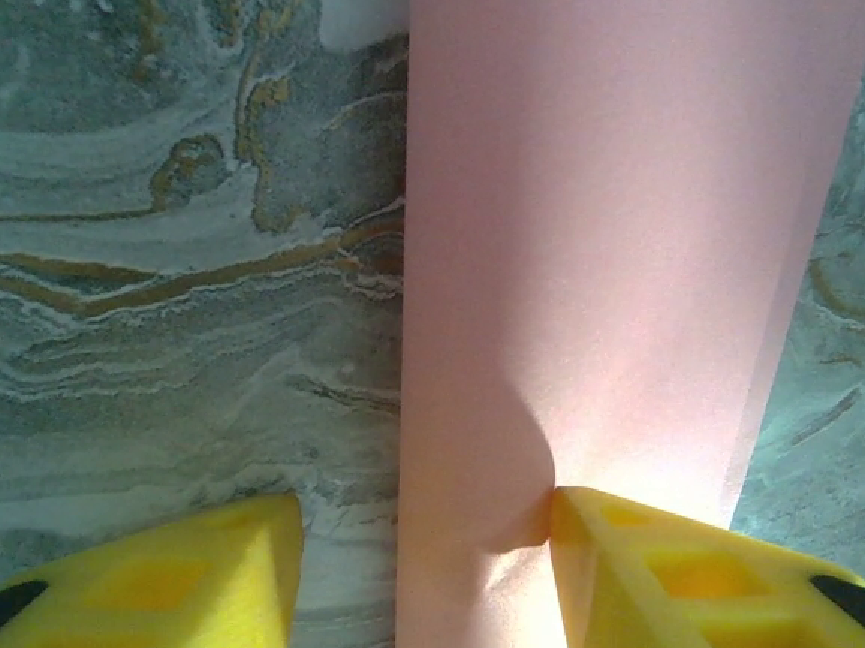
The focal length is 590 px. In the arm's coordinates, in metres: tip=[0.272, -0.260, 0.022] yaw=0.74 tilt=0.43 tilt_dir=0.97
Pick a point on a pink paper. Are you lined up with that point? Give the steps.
Pink paper: at (632, 105)
Where the gripper would land: (411, 503)
Offset right in the picture ≈ 0.033 m
Offset up in the picture ≈ 0.062 m
Picture right, in the arm's axes = (cos(yaw), sin(yaw)) = (cos(0.74), sin(0.74)) = (0.738, 0.674)
Picture up, in the arm's axes = (-sin(yaw), cos(yaw)) = (-0.674, 0.738)
Move = offset right * picture right + offset up * picture up = 0.033 * (0.738, 0.674) + 0.062 * (-0.674, 0.738) = (-0.017, 0.068) m
New position = tip + move = (0.272, -0.260) + (-0.017, 0.068) = (0.255, -0.192) m
Distance to move = sqrt((-0.017)^2 + 0.068^2) = 0.070 m
Lined up (within 0.02 m)? 0.070 >= 0.02, so no
